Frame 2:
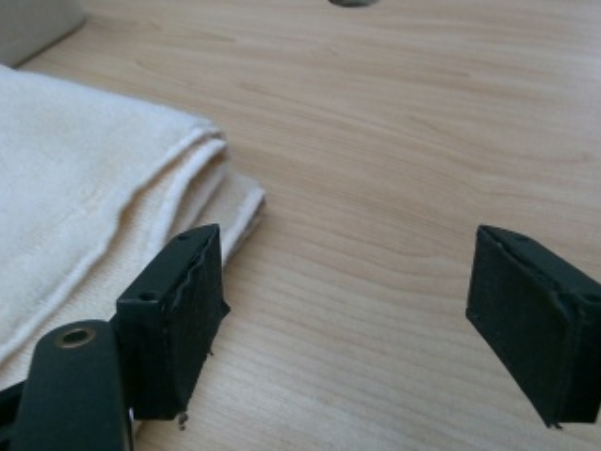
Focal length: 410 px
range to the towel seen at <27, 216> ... 154 mm.
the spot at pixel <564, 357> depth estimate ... 66 mm.
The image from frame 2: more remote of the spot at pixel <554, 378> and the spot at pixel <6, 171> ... The spot at pixel <6, 171>.
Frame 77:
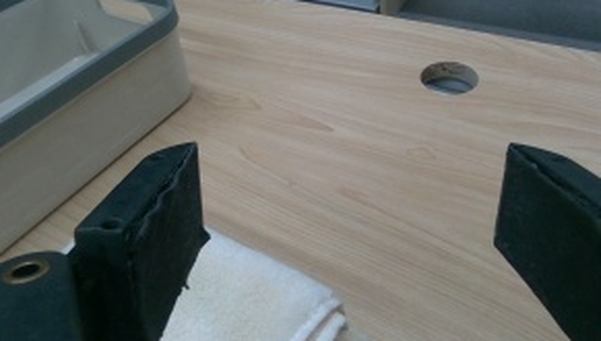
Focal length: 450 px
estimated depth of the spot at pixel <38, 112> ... 289 mm.
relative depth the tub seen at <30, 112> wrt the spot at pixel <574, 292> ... 211 mm.
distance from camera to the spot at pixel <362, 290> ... 263 mm.
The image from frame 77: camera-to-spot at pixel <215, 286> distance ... 219 mm.
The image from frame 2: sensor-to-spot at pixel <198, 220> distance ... 165 mm.
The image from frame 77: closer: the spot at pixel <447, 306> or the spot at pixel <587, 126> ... The spot at pixel <447, 306>.
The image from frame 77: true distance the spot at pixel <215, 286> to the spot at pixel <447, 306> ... 126 mm.
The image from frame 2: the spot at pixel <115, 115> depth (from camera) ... 174 mm.
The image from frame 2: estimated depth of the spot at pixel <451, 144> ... 224 mm.
